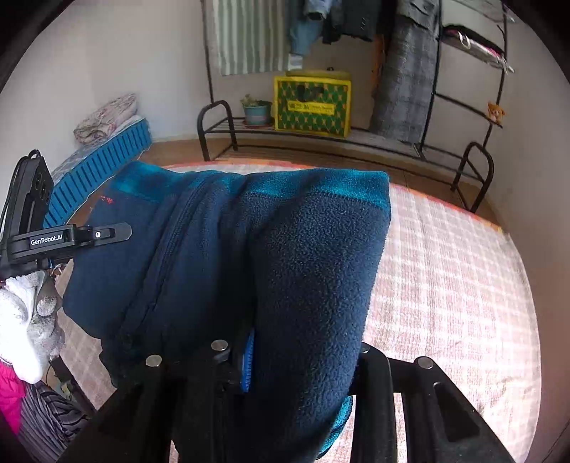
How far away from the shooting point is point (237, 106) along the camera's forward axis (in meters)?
1.206

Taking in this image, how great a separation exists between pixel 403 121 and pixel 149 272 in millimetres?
906

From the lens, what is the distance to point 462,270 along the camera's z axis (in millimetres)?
329

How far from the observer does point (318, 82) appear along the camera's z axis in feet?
2.320

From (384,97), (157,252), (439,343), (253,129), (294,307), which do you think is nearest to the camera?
(294,307)

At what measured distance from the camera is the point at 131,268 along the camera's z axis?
15.3 centimetres

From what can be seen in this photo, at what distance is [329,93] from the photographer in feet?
2.392

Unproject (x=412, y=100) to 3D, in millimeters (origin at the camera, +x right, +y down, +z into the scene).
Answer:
(471, -550, 585)

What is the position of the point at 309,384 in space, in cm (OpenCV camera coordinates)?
(0.8, 5.0, 6.8)

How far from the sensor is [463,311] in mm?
273

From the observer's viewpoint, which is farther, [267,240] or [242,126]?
[242,126]

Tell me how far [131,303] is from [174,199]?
0.101 m

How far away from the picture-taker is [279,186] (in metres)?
0.153

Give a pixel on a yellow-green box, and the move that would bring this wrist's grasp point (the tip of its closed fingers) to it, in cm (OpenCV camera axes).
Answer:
(312, 107), offset (10.5, -63.3, 66.6)

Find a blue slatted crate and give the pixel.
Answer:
[100, 167]

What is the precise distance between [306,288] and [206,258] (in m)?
0.082

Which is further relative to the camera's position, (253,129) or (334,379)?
(253,129)

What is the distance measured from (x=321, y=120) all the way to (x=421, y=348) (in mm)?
912

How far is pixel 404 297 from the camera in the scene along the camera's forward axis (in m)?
0.297

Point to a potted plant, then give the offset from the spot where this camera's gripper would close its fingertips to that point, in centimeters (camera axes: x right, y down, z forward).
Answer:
[257,110], offset (-15.1, -70.5, 79.1)

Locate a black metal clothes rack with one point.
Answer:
(474,171)
